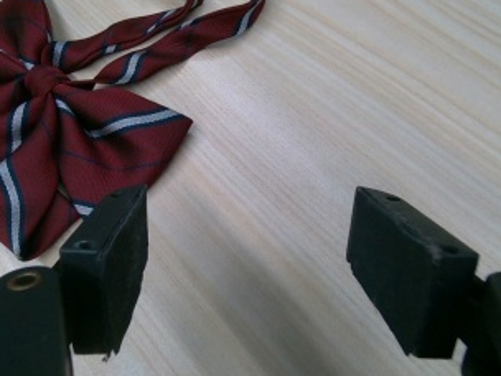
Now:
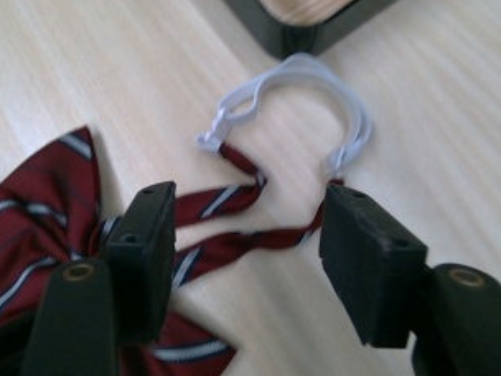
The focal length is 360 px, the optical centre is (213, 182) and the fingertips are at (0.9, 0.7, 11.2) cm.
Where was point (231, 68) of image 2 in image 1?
out of view
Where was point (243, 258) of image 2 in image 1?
[189, 62]
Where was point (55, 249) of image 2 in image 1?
[9, 64]
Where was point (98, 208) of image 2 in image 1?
[48, 35]
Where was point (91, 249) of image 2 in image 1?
[44, 59]
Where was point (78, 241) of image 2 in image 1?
[30, 51]
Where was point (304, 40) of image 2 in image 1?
out of view
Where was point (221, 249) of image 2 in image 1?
[168, 47]
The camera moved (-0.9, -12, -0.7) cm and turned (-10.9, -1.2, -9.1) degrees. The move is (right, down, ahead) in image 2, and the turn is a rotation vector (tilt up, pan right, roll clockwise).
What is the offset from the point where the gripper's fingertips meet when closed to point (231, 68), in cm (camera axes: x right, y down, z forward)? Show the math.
Same point in image 1: out of view, so can't triangulate
Depth by eye ≈ 17.5 cm
Right of the camera = (x - centre x) * depth / focal length = (231 - 213) * 17.5 / 360 = 0.9 cm
Down from the camera = (y - centre y) * depth / focal length = (68 - 182) * 17.5 / 360 = -5.5 cm
From the fingertips = (right, down, depth) - fingertips = (0.9, -5.5, 17.5) - (0.9, 0.7, 11.2) = (0.0, -6.2, 6.3) cm
Between the fingers? no
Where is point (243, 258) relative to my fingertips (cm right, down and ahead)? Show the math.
Same point in image 1: (189, 62)
Lens distortion: small
With the camera's turn undone = (189, 62) rotated by (10.9, 1.2, 9.1) degrees = (221, -22)
Disparity in y = -22 - 258 = -280 px
Pixels from centre = -22 - 182 = -204 px
Depth = (focal length * move down - pixels from centre * move ahead) / disparity = (360 * (-12) - (-204) * (-0.7)) / (-280) = (-4320 - 142.8) / (-280) = -4462.8 / (-280) = 15.9 cm
Right of the camera = (x - centre x) * depth / focal length = (243 - 213) * 15.9 / 360 = 1.3 cm
Down from the camera = (y - centre y) * depth / focal length = (258 - 182) * 15.9 / 360 = 3.4 cm
From the fingertips = (right, down, depth) - fingertips = (1.3, 3.4, 15.9) - (0.9, 0.7, 11.2) = (0.4, 2.7, 4.7) cm
Between the fingers? no
